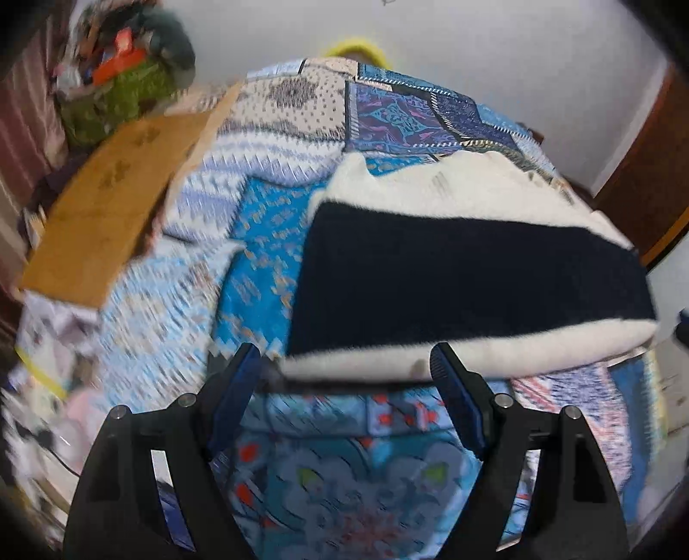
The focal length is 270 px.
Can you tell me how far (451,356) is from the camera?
96mm

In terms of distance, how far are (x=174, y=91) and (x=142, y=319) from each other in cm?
156.7

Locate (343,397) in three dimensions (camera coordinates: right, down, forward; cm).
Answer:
(-0.2, 7.7, 16.0)

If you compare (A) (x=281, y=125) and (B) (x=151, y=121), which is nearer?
(A) (x=281, y=125)

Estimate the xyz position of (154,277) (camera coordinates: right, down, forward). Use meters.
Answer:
(-0.177, 0.000, 0.198)

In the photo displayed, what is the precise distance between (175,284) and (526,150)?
709 mm

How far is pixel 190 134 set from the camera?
41.5 cm

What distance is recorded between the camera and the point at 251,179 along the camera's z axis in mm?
327

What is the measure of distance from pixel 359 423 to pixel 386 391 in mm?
27

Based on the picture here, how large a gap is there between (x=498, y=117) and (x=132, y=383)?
2.766 ft

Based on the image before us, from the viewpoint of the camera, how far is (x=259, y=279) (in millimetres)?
223

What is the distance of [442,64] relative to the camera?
0.969m

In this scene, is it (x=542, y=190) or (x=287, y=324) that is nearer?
(x=287, y=324)

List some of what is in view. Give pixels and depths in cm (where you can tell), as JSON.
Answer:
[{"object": "brown cardboard sheet", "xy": [116, 202]}, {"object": "patchwork bed cover", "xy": [275, 241], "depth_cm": 28.1}, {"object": "wide dark navy band", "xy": [469, 275]}]

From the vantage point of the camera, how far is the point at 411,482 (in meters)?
0.111

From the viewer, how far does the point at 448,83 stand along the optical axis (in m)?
1.064

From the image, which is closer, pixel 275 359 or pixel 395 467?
pixel 395 467

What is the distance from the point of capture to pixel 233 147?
0.344 m
